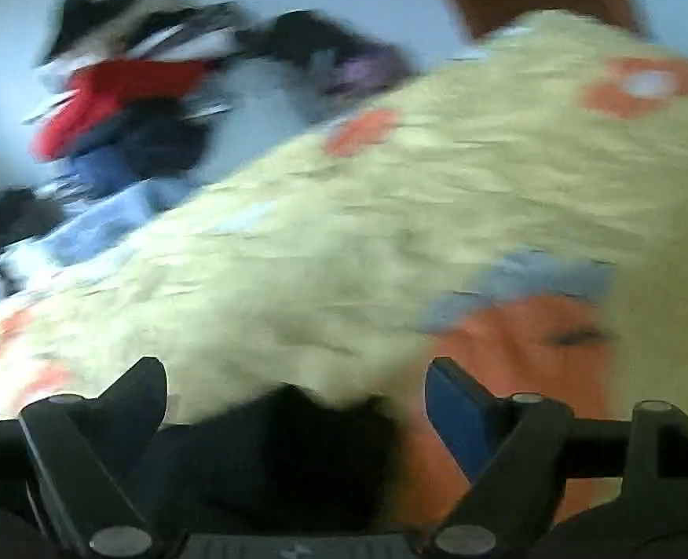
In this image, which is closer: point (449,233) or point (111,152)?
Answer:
Point (449,233).
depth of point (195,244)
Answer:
0.625 m.
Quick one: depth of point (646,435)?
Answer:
0.080 m.
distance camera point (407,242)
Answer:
0.385 m.
